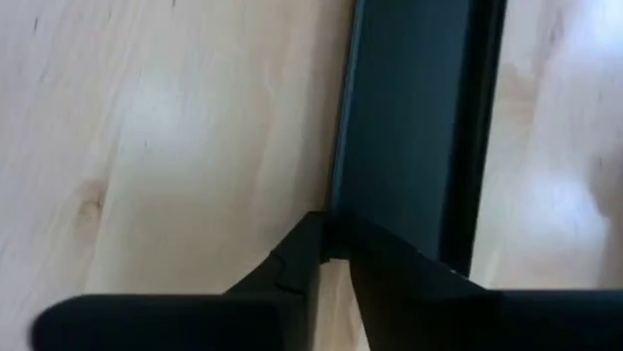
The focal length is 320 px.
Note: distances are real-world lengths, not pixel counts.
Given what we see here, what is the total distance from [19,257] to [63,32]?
0.062 m

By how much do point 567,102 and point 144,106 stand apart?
0.120m

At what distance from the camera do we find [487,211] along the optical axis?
93 millimetres

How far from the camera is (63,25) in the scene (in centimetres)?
8.5

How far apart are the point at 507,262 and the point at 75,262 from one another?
0.389 feet

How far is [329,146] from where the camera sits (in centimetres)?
8.9

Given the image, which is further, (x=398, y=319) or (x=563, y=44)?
(x=563, y=44)

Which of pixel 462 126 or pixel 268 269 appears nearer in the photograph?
pixel 268 269

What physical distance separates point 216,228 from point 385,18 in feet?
0.257

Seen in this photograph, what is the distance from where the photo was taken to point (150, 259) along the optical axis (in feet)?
0.278

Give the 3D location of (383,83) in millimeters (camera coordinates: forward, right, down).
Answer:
(96, 22, -27)

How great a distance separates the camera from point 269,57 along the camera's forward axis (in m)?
0.087

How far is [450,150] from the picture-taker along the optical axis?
99 mm

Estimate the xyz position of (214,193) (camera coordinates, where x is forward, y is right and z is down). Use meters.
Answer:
(0.092, -0.028, 0.005)

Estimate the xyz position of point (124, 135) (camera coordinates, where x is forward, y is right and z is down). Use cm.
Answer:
(8.9, -5.2, -1.1)

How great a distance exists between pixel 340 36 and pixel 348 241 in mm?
57

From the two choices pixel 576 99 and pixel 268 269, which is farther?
pixel 576 99

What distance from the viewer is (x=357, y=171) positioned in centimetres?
9.5

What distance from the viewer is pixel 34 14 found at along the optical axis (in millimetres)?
84

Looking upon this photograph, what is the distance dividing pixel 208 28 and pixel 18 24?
0.048 metres

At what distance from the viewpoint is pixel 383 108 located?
9.6cm
